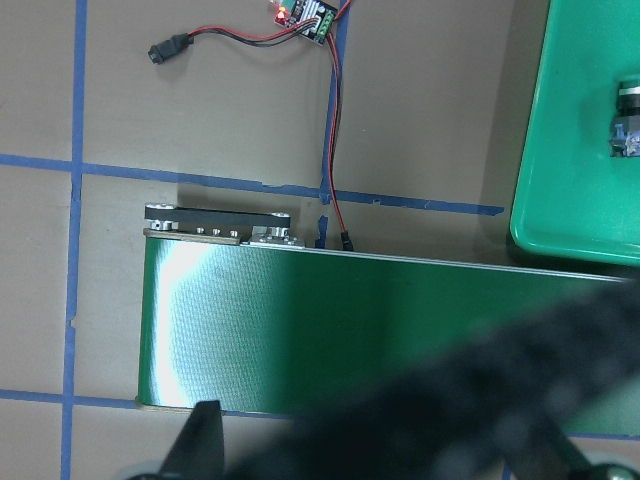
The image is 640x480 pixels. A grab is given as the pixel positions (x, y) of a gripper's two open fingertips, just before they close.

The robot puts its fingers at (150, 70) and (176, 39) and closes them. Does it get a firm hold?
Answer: No

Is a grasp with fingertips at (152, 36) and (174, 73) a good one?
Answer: Yes

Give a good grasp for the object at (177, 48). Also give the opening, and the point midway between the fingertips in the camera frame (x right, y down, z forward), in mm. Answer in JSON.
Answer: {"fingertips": [[161, 32], [182, 67]], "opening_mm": 35, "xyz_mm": [-139, -178, 429]}

